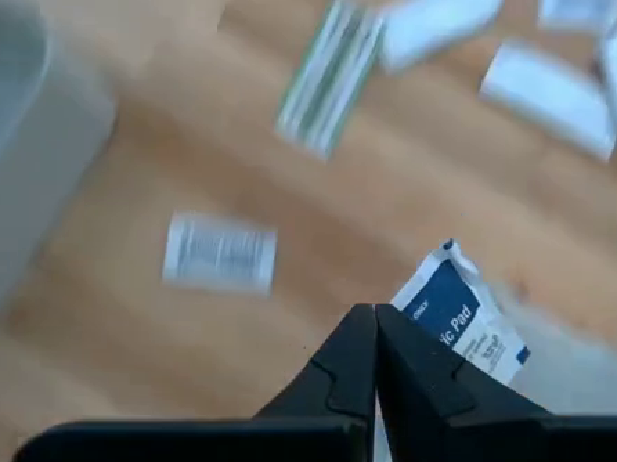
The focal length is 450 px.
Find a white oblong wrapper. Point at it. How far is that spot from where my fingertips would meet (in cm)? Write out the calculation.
Where the fingertips would meet: pixel (379, 321), depth ≈ 10.9 cm
White oblong wrapper: pixel (531, 82), depth ≈ 27.1 cm
Ahead = object depth - fingertip depth = 27.1 - 10.9 = 16.2 cm
Right of the fingertips ≈ 10.9 cm
Down from the fingertips ≈ -11.8 cm
Distance = sqrt(ahead^2 + right^2 + down^2) = sqrt(16.2^2 + 10.9^2 + (-11.8)^2) = 22.8 cm
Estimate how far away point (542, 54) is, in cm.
27.2
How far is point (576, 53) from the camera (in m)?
0.27
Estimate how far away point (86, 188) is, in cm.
26.4
